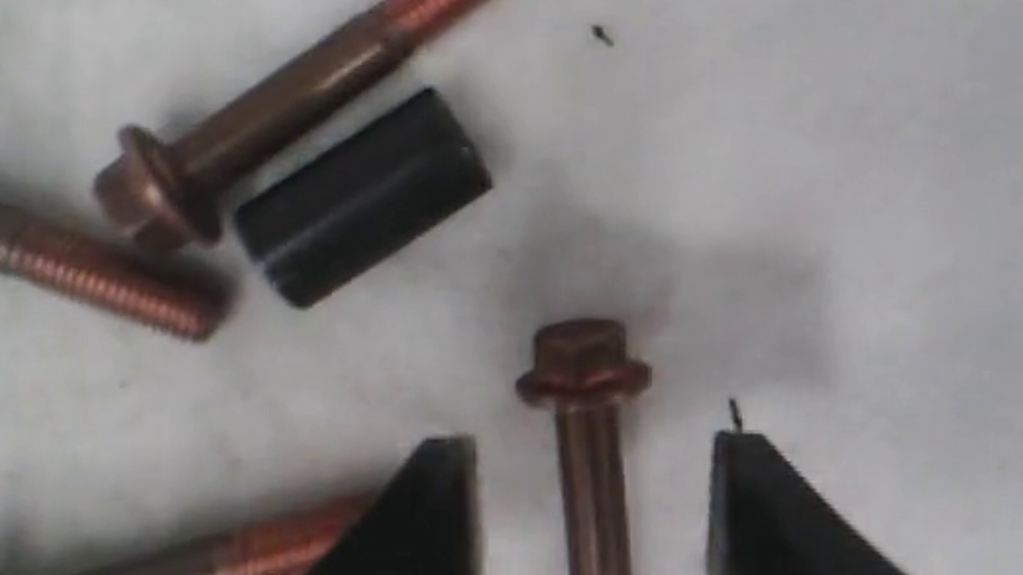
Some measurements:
(1) distance camera the black sleeve at pixel (362, 197)
[cm] No need to be exact. Don't use digits.
Solution: Thirteen centimetres
(2) distance camera the copper bolt at pixel (593, 526)
[cm] No need to be exact. Don't use digits.
Solution: Fourteen centimetres
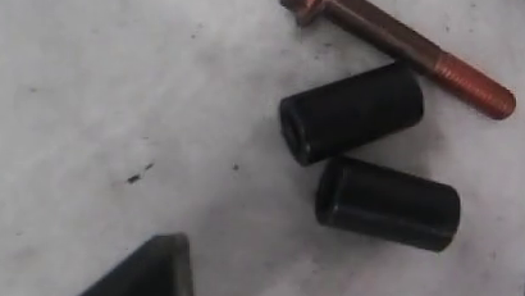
(3) distance camera the sleeve at pixel (388, 201)
[cm] No need to be exact. Don't use digits.
Solution: Fifteen centimetres
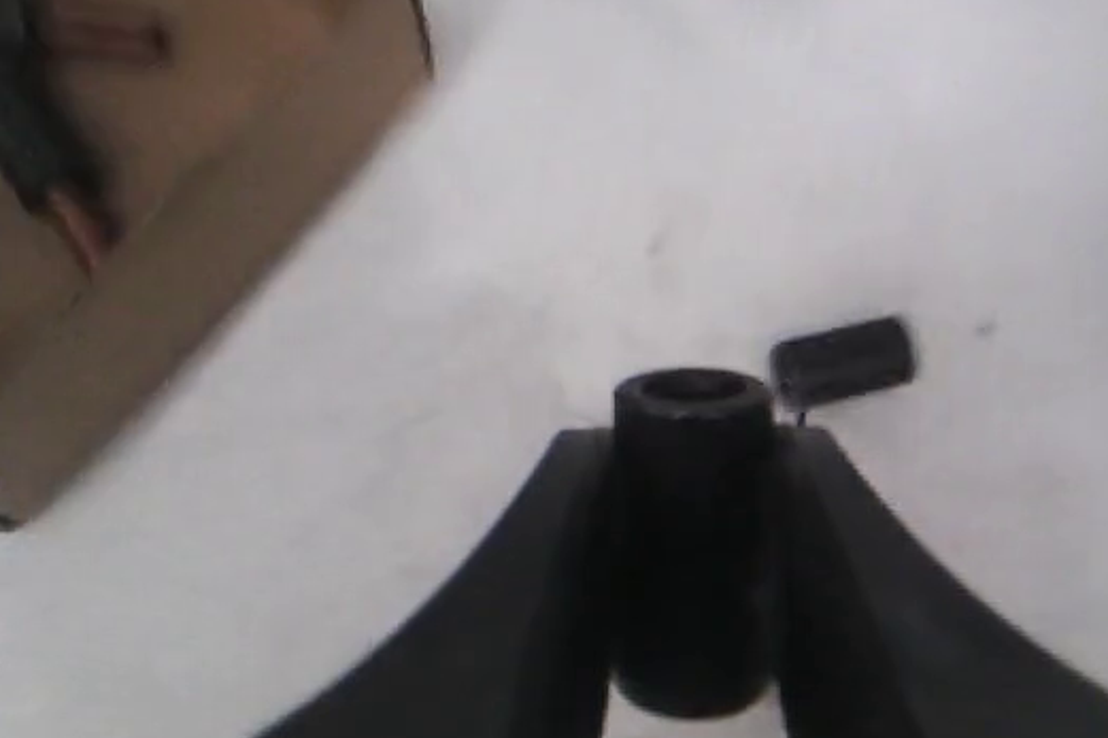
(4) distance camera the sleeve at pixel (692, 568)
[cm] No need to be exact. Don't use digits.
Solution: Ten centimetres
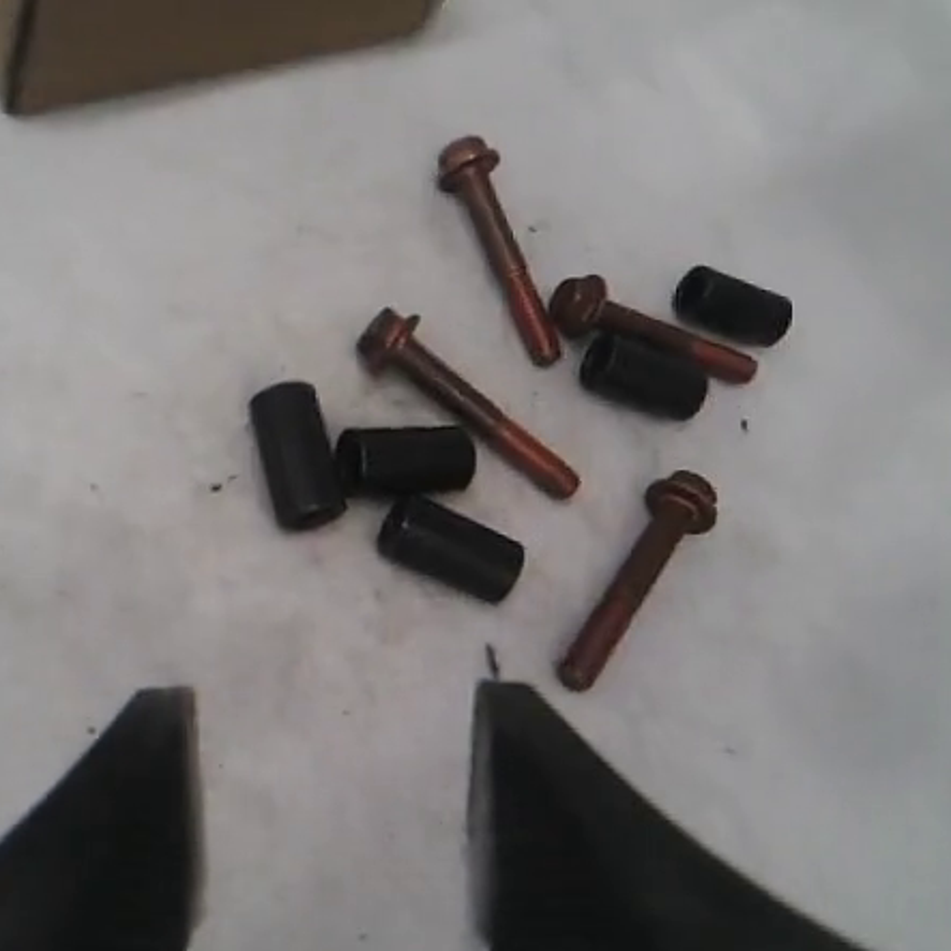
(5) distance camera the sleeves at pixel (406, 456)
[cm] No need to be exact. Don't use digits.
Solution: Twenty-four centimetres
